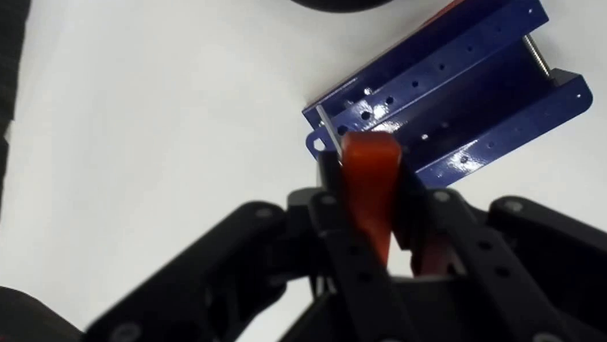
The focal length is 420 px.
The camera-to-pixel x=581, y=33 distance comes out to 31 centimeters.
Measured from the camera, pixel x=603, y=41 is 31 centimeters away.
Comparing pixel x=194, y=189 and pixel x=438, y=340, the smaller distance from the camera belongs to pixel x=438, y=340.
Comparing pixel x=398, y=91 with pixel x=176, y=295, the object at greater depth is pixel x=398, y=91.
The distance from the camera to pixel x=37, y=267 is 50 centimeters.
